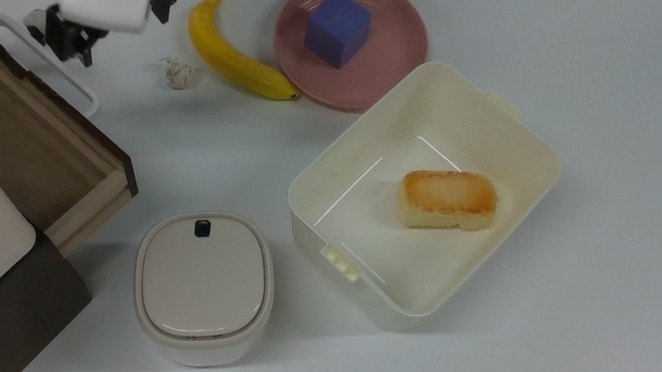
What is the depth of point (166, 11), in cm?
75.5
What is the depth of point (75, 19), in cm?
56.0
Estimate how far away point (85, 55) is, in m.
0.719
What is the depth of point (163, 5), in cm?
74.6
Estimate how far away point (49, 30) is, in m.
0.678
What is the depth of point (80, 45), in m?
0.699
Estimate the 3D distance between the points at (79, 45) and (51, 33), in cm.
3.1
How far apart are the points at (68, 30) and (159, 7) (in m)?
0.135
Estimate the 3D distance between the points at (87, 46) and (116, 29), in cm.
14.8
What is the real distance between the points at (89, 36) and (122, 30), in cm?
13.6
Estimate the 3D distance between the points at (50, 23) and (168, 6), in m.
0.129
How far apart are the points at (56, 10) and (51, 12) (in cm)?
0.5
